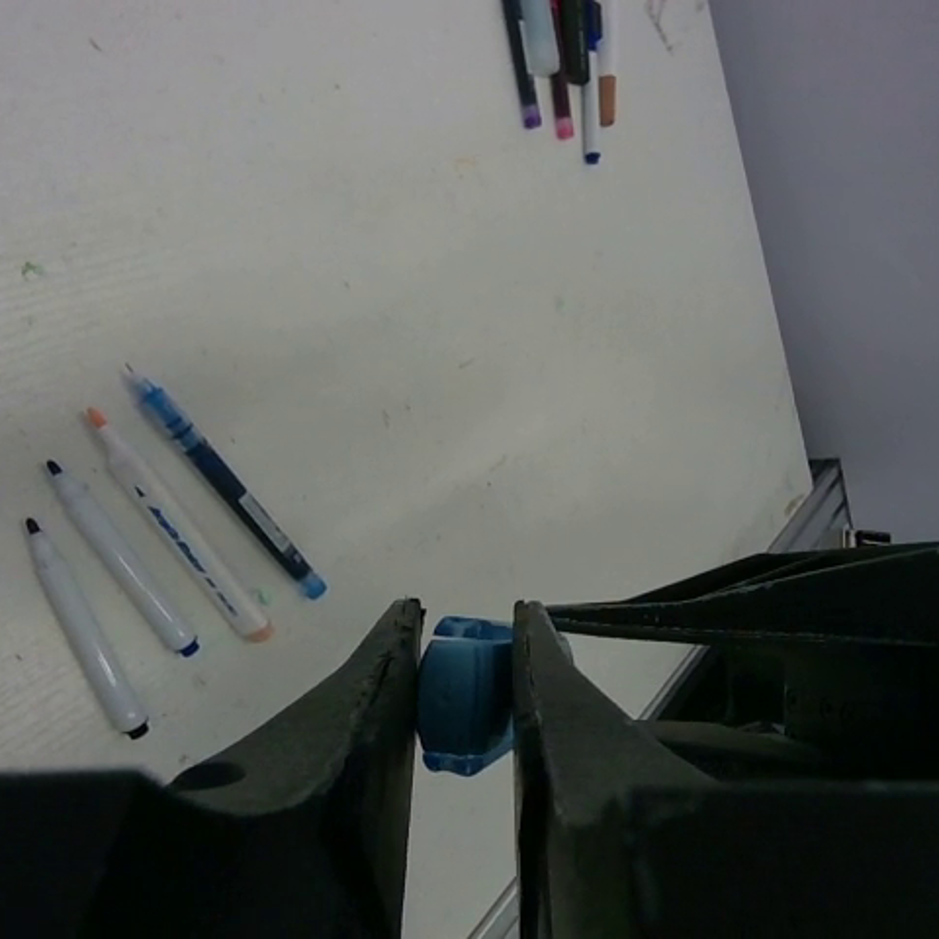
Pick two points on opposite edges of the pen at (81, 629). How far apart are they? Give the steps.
Actual span: about 8.6 cm
Endpoints: (25, 524), (138, 736)
Apparent span = sqrt((138 - 25)^2 + (736 - 524)^2) = 240 px
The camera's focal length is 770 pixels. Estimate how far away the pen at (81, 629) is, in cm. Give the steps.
Distance = focal length * actual span / apparent span = 770 * 8.6 / 240 = 27.6 cm
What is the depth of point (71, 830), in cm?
3.2
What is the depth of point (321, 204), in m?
0.346
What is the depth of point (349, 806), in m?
0.064
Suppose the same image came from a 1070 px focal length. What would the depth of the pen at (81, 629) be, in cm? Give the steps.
Distance = focal length * actual span / apparent span = 1070 * 8.6 / 240 = 38.3 cm
